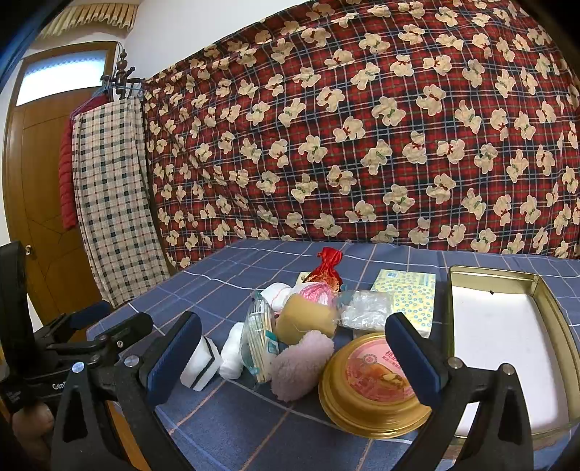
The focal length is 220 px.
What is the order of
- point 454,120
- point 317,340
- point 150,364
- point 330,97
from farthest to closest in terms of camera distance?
point 330,97, point 454,120, point 317,340, point 150,364

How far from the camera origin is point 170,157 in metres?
0.794

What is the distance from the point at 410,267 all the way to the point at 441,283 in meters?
0.090

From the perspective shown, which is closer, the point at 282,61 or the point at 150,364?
the point at 150,364

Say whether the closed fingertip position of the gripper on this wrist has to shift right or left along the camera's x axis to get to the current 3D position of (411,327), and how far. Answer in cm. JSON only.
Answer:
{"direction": "right", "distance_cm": 5.3}

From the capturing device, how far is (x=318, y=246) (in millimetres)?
591

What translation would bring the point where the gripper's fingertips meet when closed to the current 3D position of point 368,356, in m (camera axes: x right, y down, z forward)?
(0.069, 0.063, 0.053)

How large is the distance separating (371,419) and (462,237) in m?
0.508

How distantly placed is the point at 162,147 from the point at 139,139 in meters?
0.154

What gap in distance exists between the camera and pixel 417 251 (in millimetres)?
483

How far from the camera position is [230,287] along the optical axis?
1.481 feet

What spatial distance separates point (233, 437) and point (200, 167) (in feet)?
2.575

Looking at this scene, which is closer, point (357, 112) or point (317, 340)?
point (317, 340)

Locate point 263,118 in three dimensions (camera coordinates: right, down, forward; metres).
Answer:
(-0.079, -0.357, 0.529)

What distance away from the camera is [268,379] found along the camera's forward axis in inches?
8.29

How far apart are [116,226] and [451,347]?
115.7 cm

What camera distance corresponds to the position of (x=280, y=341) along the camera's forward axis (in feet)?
0.853

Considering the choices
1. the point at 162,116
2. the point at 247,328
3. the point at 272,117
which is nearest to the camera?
the point at 247,328

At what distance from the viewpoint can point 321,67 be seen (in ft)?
1.395

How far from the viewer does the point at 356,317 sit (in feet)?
0.731

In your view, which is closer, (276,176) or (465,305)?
(465,305)

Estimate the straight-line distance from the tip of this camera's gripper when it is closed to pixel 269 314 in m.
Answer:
0.145

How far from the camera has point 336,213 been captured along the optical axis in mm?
561

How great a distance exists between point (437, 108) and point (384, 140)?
160mm

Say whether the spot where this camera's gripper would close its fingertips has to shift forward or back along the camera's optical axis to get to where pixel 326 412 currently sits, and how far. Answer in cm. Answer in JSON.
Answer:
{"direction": "forward", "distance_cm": 2.2}

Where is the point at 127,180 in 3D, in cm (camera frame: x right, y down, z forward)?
(-75.2, -31.2, 77.0)

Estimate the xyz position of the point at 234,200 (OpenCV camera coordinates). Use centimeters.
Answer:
(-19.6, -16.5, 71.7)
